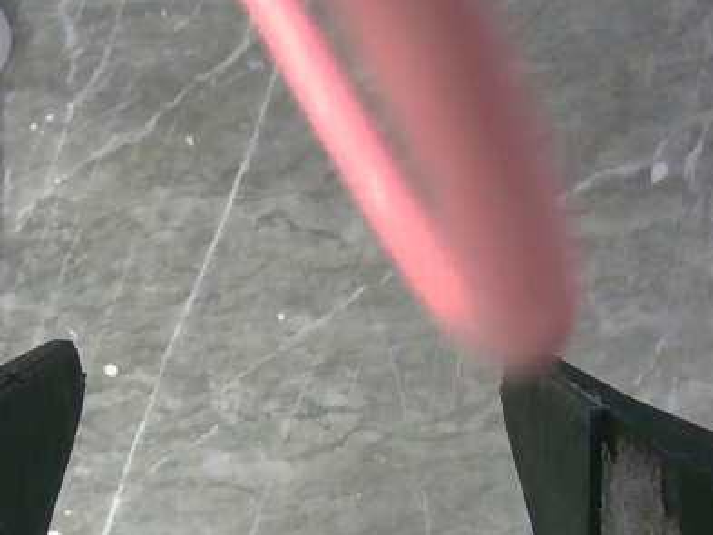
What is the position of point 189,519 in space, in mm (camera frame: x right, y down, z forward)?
(-88, 132, 368)

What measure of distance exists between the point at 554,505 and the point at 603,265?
0.258 m

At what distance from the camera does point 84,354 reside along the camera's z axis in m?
0.380

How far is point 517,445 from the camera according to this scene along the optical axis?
0.461 ft

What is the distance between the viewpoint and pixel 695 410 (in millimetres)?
349

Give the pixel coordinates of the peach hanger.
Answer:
[450,149]

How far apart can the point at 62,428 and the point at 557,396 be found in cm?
9.3

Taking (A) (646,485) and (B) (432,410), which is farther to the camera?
(B) (432,410)

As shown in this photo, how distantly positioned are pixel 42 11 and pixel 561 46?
0.289 meters

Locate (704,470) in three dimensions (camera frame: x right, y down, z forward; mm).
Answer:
(39, 23, 81)

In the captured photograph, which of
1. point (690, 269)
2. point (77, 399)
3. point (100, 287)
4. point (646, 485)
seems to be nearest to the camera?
point (646, 485)

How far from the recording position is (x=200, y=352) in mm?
374

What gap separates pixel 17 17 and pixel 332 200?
0.708 feet

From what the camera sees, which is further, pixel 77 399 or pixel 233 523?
pixel 233 523

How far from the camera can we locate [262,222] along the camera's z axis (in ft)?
1.236

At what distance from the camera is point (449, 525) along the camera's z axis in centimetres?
35.5

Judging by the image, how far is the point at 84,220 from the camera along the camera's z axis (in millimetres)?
387

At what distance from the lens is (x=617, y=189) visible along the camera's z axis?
1.183ft
